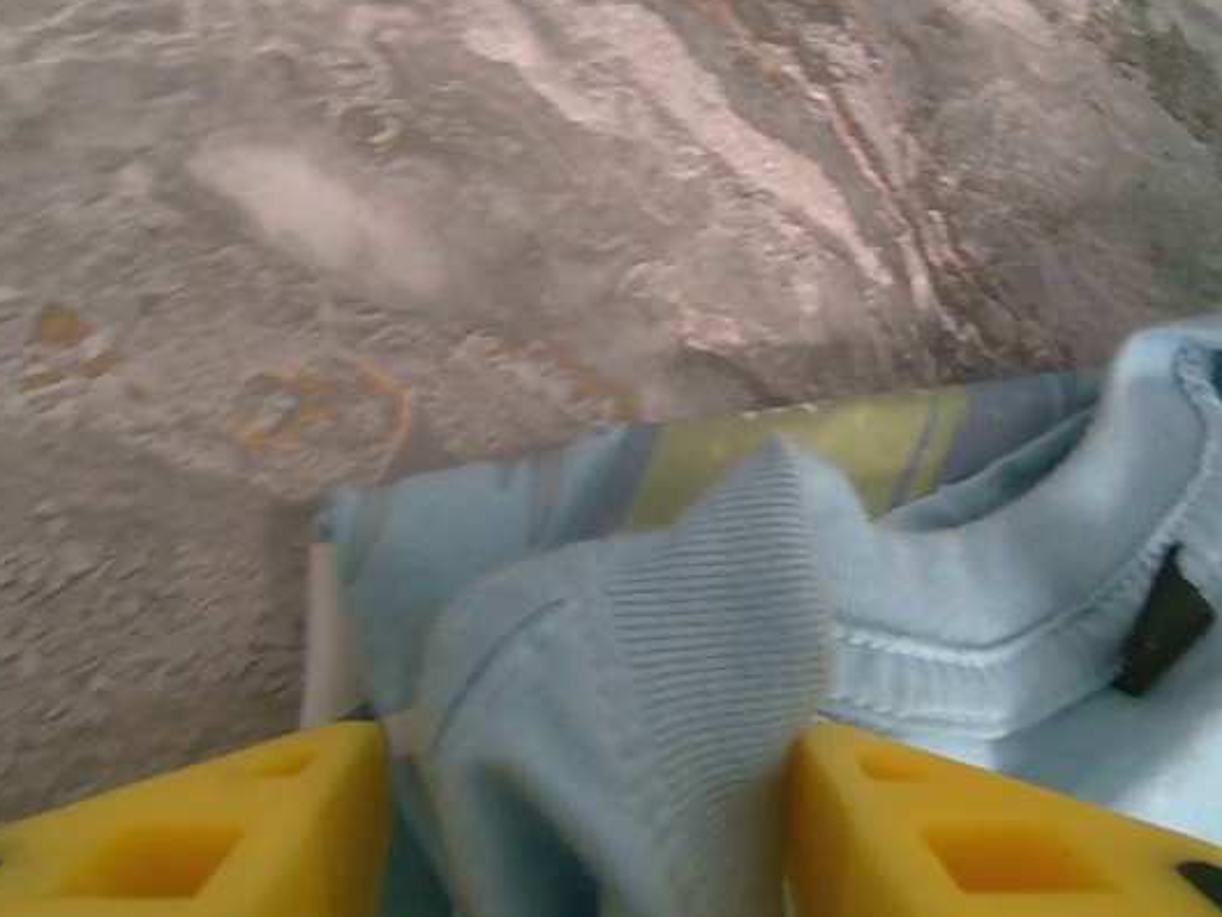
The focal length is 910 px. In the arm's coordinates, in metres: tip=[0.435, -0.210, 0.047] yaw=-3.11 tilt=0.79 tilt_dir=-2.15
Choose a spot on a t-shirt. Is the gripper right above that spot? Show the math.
T-shirt: pixel (629, 664)
Spot straight below the gripper: (583, 774)
Gap right in the picture ~ -0.004 m
Gap up in the picture ~ 0.012 m
Picture right, in the arm's axes = (cos(yaw), sin(yaw)) = (cos(-3.11), sin(-3.11)) = (-1.000, -0.032)
Picture up, in the arm's axes = (-sin(yaw), cos(yaw)) = (0.032, -1.000)
Move = gap right * picture right + gap up * picture up = -0.004 * (-1.000, -0.032) + 0.012 * (0.032, -1.000) = (0.004, -0.012) m
Goal = tip + move = (0.435, -0.210) + (0.004, -0.012) = (0.439, -0.222) m
Distance to move = sqrt(0.004**2 + (-0.012)**2) = 0.013 m
Lined up (within 0.02 m)? 0.013 < 0.02, so yes
